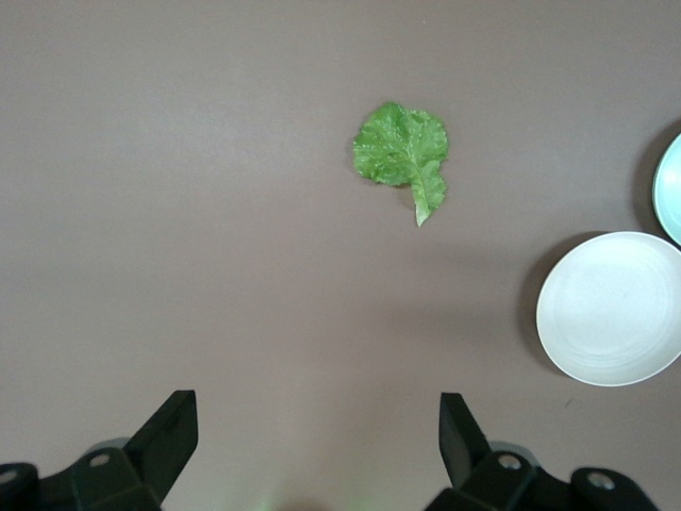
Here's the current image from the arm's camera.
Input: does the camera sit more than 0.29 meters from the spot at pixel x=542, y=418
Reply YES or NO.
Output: YES.
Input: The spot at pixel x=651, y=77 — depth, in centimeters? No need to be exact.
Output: 55 centimeters.
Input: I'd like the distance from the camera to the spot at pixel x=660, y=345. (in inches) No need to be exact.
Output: Looks like 23 inches.
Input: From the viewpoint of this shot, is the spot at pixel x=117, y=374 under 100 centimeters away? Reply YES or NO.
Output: YES.
